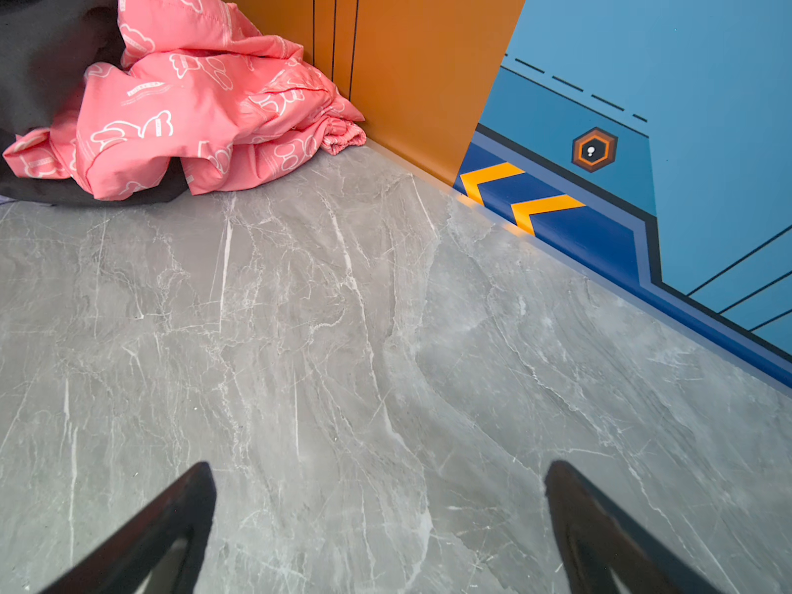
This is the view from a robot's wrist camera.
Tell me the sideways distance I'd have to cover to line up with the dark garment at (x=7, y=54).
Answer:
11.8 in to the left.
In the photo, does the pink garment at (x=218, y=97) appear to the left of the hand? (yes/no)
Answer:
Yes.
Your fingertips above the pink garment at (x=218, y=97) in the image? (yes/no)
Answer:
No.
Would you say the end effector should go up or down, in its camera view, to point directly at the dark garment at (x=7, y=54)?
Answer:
Up.
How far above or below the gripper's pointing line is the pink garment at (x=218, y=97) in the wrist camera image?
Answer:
3.8 in up.
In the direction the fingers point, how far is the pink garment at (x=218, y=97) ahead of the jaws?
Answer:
13.3 in.
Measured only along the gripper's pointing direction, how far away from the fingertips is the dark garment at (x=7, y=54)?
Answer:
10.3 in.
